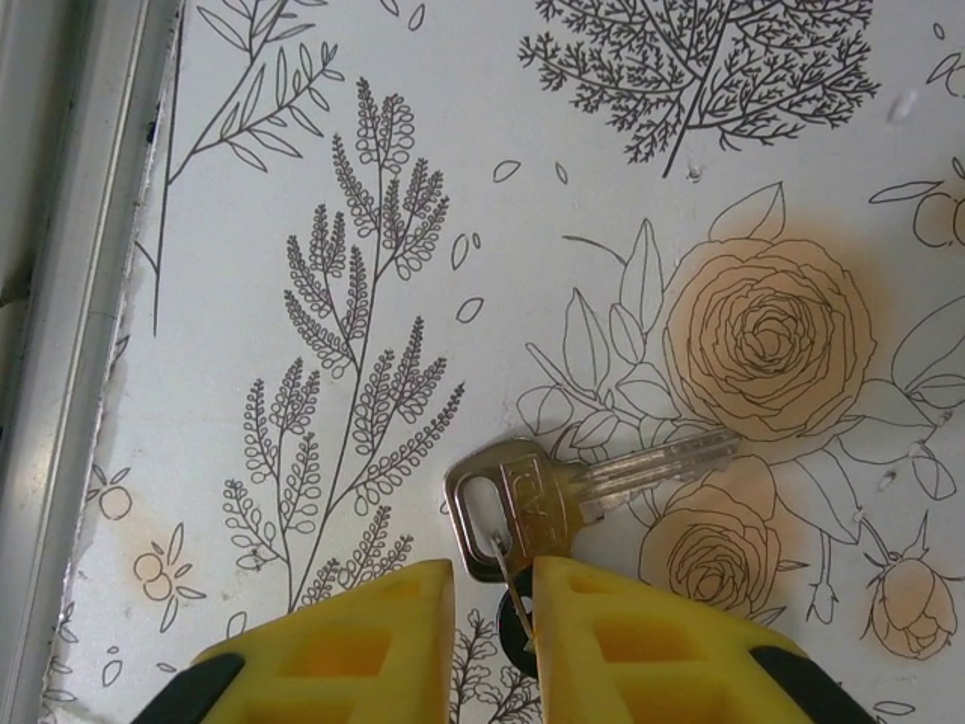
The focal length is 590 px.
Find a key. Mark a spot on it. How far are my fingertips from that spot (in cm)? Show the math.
Where the fingertips would meet: at (494, 585), depth ≈ 9.3 cm
Key: at (551, 498), depth ≈ 10.3 cm
Forward = object depth - fingertip depth = 10.3 - 9.3 = 1.0 cm
Right of the fingertips ≈ 1.0 cm
Down from the fingertips ≈ -1.2 cm
Distance = √(forward² + right² + down²) = √(1.0² + 1.0² + (-1.2)²) = 1.9 cm
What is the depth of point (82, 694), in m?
0.104
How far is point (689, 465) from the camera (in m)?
0.105
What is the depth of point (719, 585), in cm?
10.7
